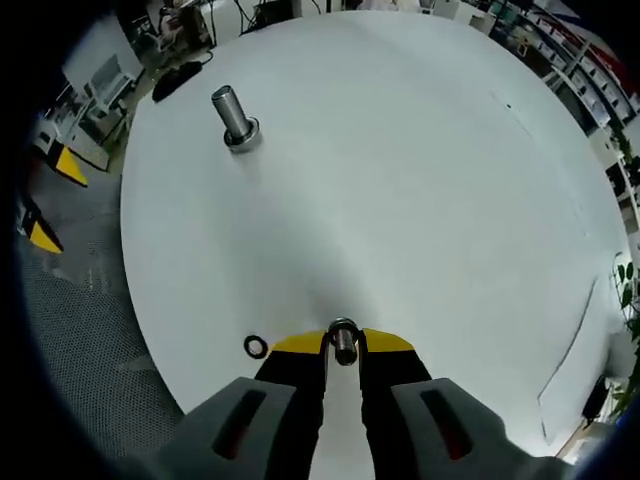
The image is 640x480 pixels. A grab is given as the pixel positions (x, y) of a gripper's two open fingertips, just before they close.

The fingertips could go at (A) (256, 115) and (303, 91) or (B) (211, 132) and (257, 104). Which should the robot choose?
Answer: B

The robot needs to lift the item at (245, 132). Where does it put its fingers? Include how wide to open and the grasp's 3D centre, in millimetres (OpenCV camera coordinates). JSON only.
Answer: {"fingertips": [[221, 128], [246, 104]], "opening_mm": 32, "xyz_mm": [-86, -104, 142]}

